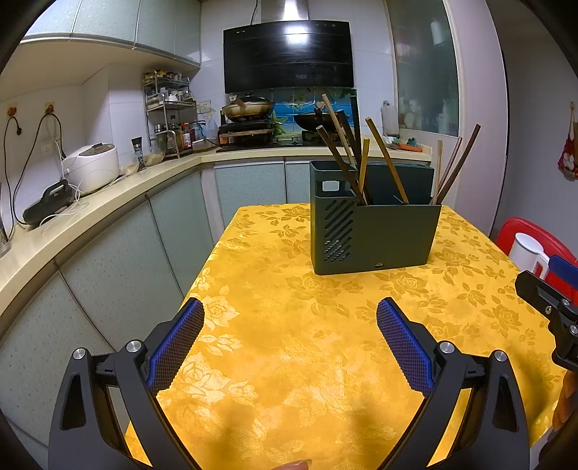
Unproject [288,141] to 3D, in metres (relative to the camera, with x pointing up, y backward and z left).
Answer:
(0.585, -1.231, -0.002)

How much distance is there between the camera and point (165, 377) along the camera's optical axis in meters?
0.063

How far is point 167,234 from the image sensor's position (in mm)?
798

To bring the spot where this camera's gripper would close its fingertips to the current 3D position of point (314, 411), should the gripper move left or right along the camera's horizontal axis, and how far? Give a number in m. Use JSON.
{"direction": "right", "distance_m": 0.024}

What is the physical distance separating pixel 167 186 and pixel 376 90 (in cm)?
145.1

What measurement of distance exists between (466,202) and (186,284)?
132.7 cm

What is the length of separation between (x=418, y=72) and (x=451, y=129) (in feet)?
1.585

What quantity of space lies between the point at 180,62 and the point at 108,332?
1.502 metres

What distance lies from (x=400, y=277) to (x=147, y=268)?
759 millimetres

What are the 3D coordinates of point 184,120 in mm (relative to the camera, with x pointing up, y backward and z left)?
(849, -1289, 739)

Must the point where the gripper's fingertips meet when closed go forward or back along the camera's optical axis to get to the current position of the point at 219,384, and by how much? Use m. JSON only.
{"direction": "forward", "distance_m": 0.058}

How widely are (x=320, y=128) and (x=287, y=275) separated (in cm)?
22.4

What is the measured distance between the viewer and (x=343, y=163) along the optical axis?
243 mm

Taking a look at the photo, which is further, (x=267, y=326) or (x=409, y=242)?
(x=409, y=242)

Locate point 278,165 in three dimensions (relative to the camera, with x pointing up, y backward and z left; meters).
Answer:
(0.358, -1.028, 0.048)

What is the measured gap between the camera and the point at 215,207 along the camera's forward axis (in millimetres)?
1165

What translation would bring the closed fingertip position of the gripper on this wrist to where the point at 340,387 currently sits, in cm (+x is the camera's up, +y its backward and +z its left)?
(-11.2, -5.3, -5.2)

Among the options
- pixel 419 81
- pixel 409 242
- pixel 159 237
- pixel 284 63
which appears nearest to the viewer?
pixel 409 242

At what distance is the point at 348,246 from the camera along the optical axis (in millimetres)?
323

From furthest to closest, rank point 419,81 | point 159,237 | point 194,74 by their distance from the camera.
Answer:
point 194,74, point 419,81, point 159,237

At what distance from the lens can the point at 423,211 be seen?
0.955 ft

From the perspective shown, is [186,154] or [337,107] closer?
[186,154]

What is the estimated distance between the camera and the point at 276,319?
271 mm

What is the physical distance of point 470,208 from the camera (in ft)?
2.473

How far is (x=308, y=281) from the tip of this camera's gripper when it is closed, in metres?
0.207

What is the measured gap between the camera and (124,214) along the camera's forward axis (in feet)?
1.802
